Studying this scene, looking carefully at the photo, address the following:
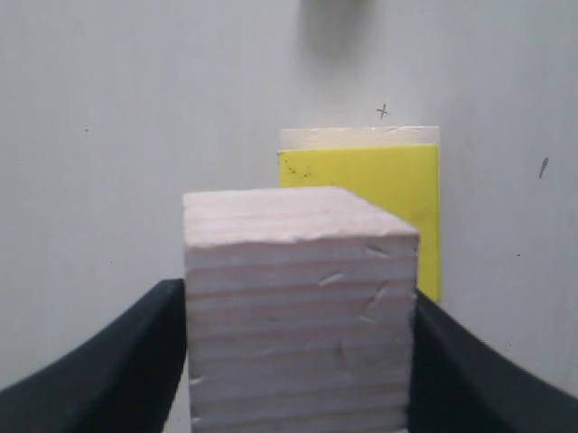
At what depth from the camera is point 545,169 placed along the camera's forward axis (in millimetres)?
281

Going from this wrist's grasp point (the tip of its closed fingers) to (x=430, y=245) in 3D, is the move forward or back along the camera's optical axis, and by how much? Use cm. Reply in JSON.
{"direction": "forward", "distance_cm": 4.4}

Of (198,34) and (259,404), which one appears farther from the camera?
(198,34)

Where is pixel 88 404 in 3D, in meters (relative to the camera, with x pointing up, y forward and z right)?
(-0.030, 0.064, -0.028)

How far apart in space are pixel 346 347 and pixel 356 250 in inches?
0.86

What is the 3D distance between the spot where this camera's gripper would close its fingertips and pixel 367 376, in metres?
0.028

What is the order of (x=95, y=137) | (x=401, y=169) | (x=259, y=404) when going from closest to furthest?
(x=259, y=404), (x=401, y=169), (x=95, y=137)

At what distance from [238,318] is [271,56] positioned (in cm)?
25.2

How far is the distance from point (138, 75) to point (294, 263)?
285 mm

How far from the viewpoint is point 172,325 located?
104 mm

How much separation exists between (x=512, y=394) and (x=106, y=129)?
329mm

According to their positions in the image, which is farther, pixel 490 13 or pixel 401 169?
pixel 490 13

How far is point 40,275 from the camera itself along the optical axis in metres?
0.360

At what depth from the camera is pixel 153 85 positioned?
0.328 m

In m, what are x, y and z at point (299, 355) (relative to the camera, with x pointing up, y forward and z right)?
(-0.033, 0.094, 0.003)

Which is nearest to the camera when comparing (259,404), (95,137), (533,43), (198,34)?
(259,404)

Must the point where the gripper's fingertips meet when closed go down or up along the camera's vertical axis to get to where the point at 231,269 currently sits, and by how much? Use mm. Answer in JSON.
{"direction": "up", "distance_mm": 18}

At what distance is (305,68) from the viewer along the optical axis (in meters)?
0.306

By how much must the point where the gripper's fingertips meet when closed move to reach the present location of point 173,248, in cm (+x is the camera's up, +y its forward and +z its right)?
(-0.7, 21.5, -8.7)

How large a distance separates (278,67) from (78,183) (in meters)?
0.179

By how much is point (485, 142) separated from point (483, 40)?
64 mm

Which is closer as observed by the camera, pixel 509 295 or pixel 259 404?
pixel 259 404

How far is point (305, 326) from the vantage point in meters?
0.093

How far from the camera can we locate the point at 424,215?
0.535ft

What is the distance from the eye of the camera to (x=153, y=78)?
0.328 metres

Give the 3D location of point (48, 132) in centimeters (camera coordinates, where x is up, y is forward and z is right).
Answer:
(5.0, 34.8, -18.5)

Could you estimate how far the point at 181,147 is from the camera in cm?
32.8
